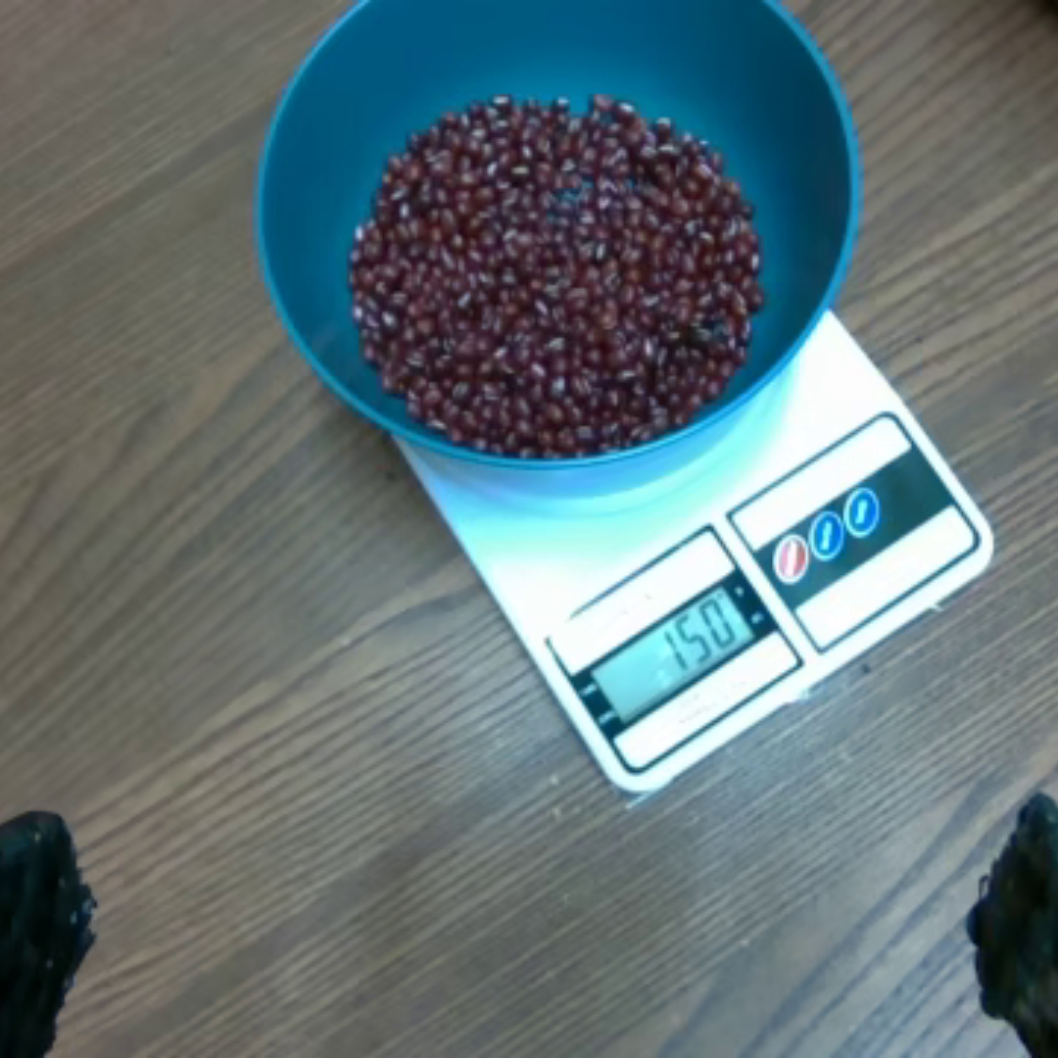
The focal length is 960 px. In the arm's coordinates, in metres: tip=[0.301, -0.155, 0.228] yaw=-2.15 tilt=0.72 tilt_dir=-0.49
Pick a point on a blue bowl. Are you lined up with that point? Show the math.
Blue bowl: pixel (712, 60)
Spot straight below the gripper: (596, 813)
Error right in the image ≈ 0.039 m
Error up in the image ≈ 0.229 m
Image right, in the arm's axes = (cos(yaw), sin(yaw)) = (cos(-2.15), sin(-2.15)) = (-0.547, -0.837)
Image up, in the arm's axes = (-sin(yaw), cos(yaw)) = (0.837, -0.547)
Move = error right × image right + error up × image up = 0.039 × (-0.547, -0.837) + 0.229 × (0.837, -0.547) = (0.170, -0.158) m
Goal = tip + move = (0.301, -0.155) + (0.170, -0.158) = (0.471, -0.313) m
Distance to move = √(0.170² + (-0.158)²) = 0.232 m
Lined up (within 0.02 m)? 0.232 ≥ 0.02, so no
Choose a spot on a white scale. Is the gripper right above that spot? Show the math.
White scale: pixel (700, 568)
Spot straight below the gripper: (596, 813)
Error right in the image ≈ 0.036 m
Error up in the image ≈ 0.080 m
Image right, in the arm's axes = (cos(yaw), sin(yaw)) = (cos(-2.15), sin(-2.15)) = (-0.547, -0.837)
Image up, in the arm's axes = (-sin(yaw), cos(yaw)) = (0.837, -0.547)
Move = error right × image right + error up × image up = 0.036 × (-0.547, -0.837) + 0.080 × (0.837, -0.547) = (0.047, -0.074) m
Goal = tip + move = (0.301, -0.155) + (0.047, -0.074) = (0.348, -0.229) m
Distance to move = √(0.047² + (-0.074)²) = 0.088 m
Lined up (within 0.02 m)? 0.088 ≥ 0.02, so no
